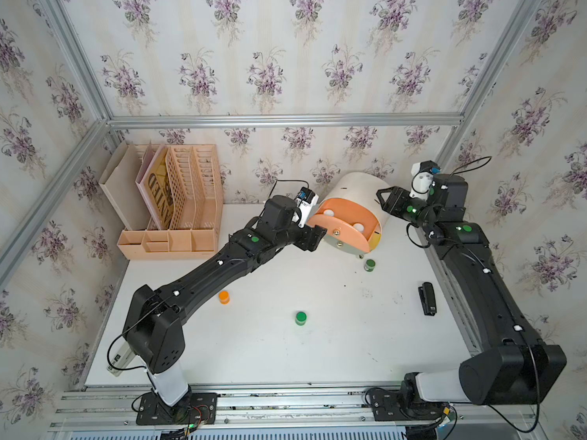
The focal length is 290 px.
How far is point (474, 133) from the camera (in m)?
0.96
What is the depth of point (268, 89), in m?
0.93
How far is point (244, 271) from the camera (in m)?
0.56
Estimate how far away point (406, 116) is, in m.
0.97
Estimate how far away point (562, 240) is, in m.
0.68
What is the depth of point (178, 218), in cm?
113.0
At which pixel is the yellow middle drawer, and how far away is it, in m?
(375, 238), 0.917 m
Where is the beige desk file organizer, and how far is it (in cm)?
(185, 197), 121.7 cm
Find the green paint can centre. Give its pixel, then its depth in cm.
(301, 316), 87.6 cm
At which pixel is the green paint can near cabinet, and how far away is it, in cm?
(368, 267), 100.1 cm
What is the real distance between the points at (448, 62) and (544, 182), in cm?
43.8
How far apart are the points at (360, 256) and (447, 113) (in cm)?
57.2
